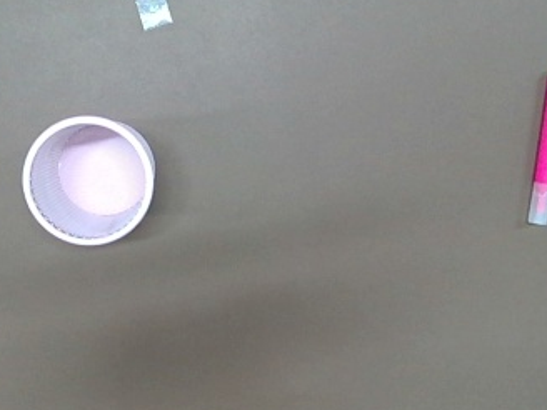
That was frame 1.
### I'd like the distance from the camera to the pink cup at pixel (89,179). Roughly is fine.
Roughly 519 millimetres from the viewpoint.

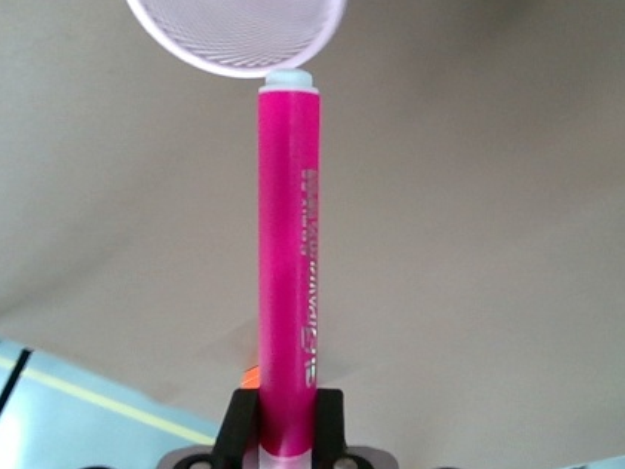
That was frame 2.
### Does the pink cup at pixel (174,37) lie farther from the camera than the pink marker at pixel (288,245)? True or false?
True

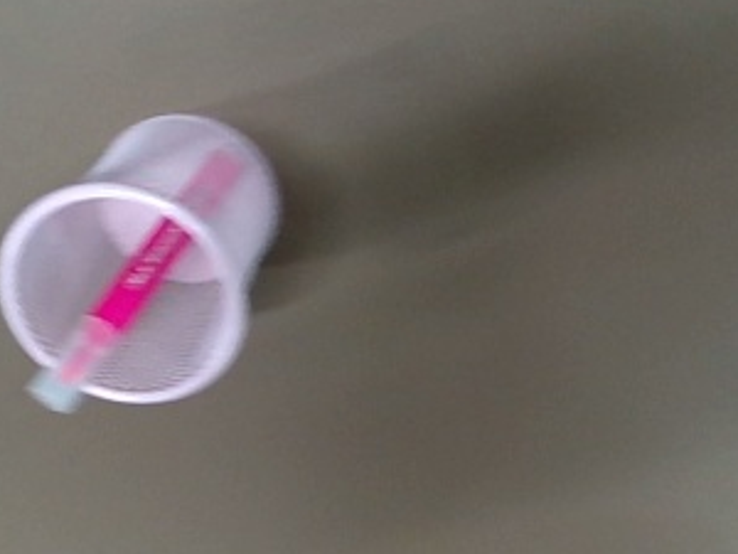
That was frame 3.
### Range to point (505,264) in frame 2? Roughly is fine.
Maybe 487 millimetres.

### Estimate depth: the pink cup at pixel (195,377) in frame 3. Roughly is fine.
362 millimetres from the camera.

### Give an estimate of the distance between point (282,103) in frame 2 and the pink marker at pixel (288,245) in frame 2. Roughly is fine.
Around 33 millimetres, point to point.

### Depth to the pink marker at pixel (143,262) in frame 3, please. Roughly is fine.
375 millimetres from the camera.

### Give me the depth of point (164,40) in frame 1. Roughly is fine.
About 516 millimetres.

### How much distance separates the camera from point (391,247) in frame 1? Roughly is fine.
I'd estimate 572 millimetres.

